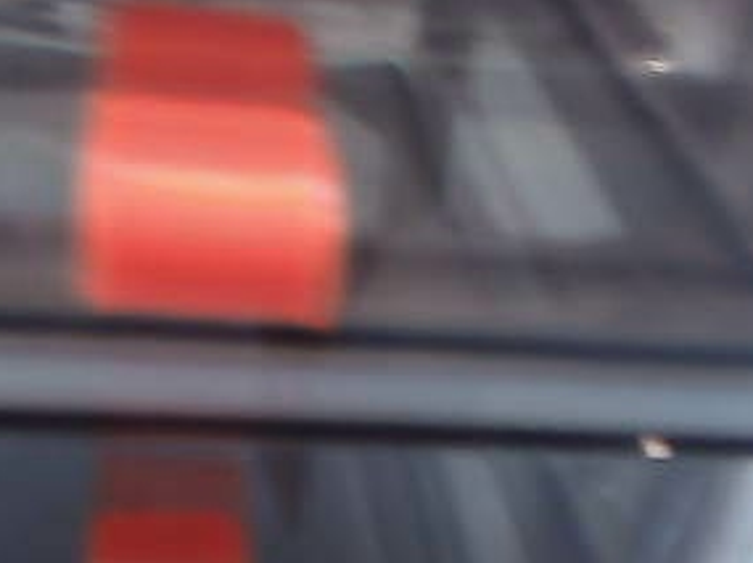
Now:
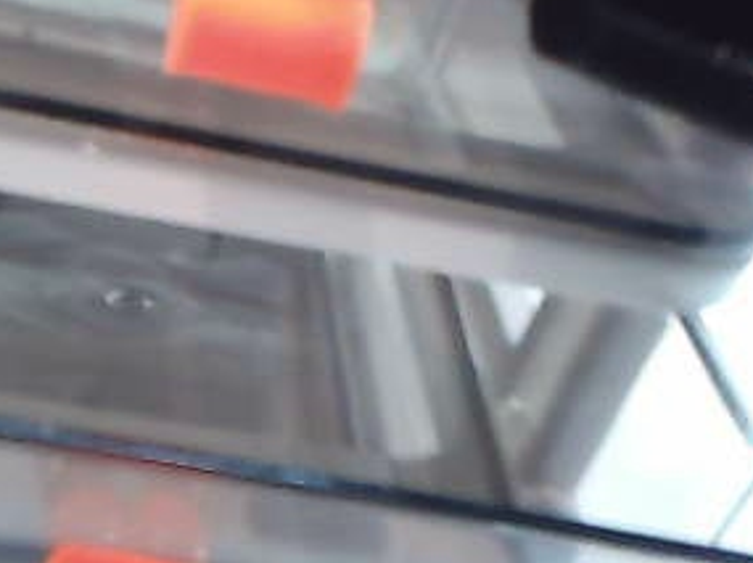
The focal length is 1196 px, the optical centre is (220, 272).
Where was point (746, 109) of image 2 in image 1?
moved
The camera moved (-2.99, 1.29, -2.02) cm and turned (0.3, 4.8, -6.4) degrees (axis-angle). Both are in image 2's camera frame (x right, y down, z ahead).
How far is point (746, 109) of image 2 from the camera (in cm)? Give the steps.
Match in image 1: it moved, so can't triangulate
Depth ≈ 9.2 cm
